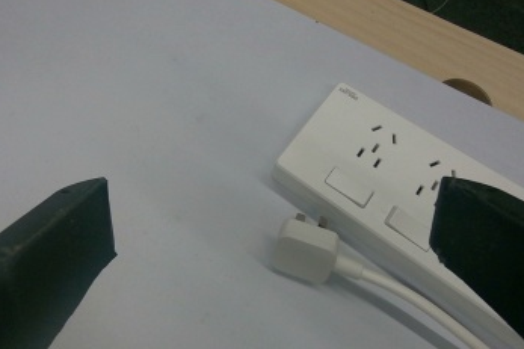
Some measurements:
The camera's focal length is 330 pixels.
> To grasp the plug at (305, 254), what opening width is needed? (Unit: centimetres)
I'd say 3.4 cm.
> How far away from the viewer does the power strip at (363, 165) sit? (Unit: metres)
0.219 m or so.
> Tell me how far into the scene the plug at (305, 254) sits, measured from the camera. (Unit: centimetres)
19.3 cm.
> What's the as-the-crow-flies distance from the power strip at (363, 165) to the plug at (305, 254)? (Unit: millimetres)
approx 73 mm
